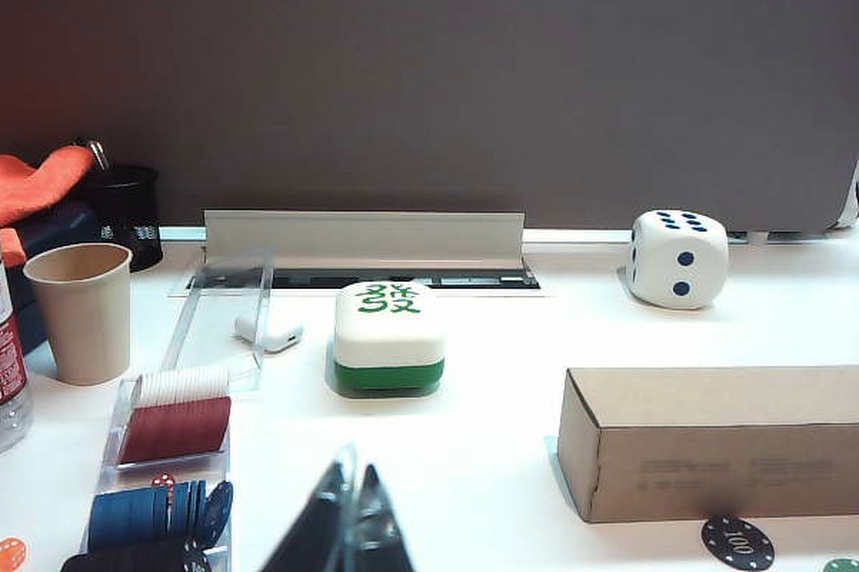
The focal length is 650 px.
the box located at <746, 442> left/right from fingers:
19.8 cm to the right
the black chip located at <736, 542> left/right from fingers:
19.2 cm to the right
the black chip located at <736, 542> forward offset from the jaw tips along the approach axis:
17.6 cm
fingertip advance needed to reach the box located at <746, 442>:
20.6 cm
